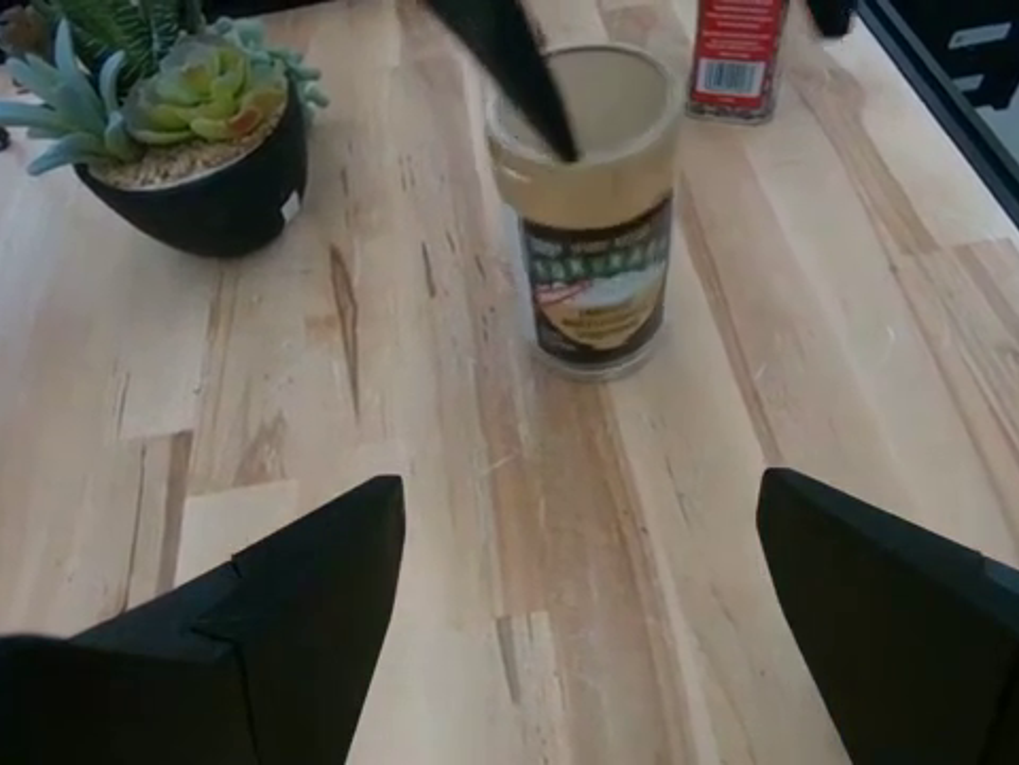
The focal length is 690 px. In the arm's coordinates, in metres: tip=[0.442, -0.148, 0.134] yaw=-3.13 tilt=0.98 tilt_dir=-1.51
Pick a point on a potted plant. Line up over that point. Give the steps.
Potted plant: at (175, 107)
Going straight down, the gripper lands at: (594, 698)
Gap right in the image ~ -0.157 m
Gap up in the image ~ 0.210 m
Image right, in the arm's axes = (cos(yaw), sin(yaw)) = (cos(-3.13), sin(-3.13)) = (-1.000, -0.012)
Image up, in the arm's axes = (-sin(yaw), cos(yaw)) = (0.012, -1.000)
Move = gap right * image right + gap up * image up = -0.157 * (-1.000, -0.012) + 0.210 * (0.012, -1.000) = (0.160, -0.208) m
Target = tip + move = (0.442, -0.148) + (0.160, -0.208) = (0.602, -0.356) m
Length of the move = sqrt(0.160**2 + (-0.208)**2) = 0.262 m
Already lined up (within 0.02 m)? 0.262 >= 0.02, so no
